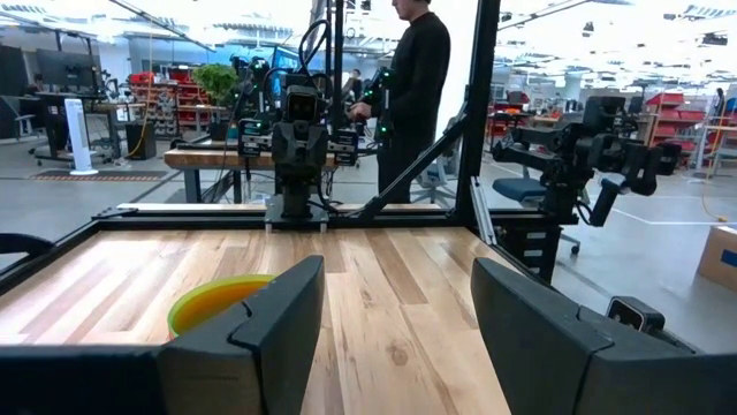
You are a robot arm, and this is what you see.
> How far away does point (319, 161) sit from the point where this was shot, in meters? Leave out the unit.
0.632
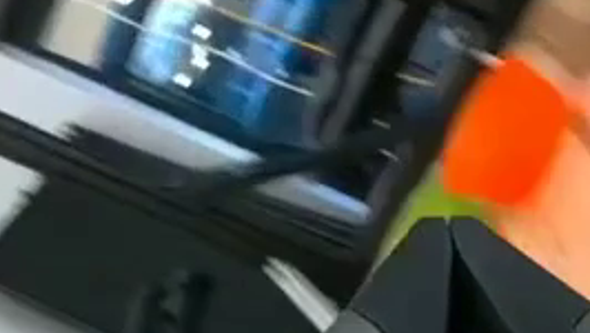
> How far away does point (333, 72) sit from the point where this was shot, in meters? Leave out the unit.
1.272
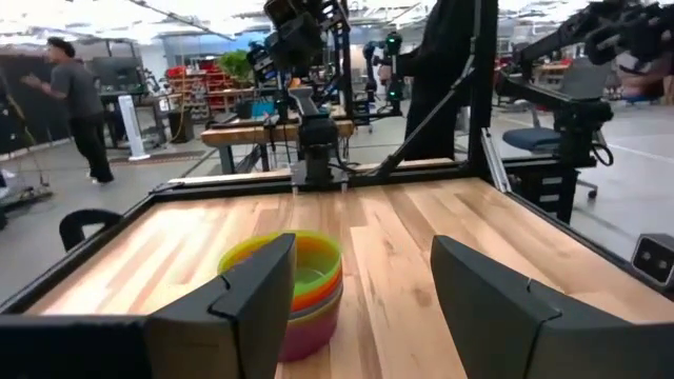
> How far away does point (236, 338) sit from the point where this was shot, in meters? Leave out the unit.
0.061
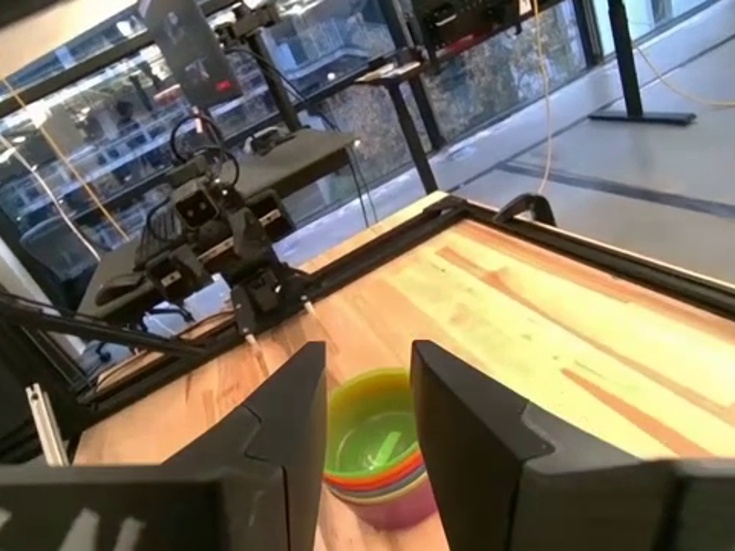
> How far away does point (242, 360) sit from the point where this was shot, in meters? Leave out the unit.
0.745
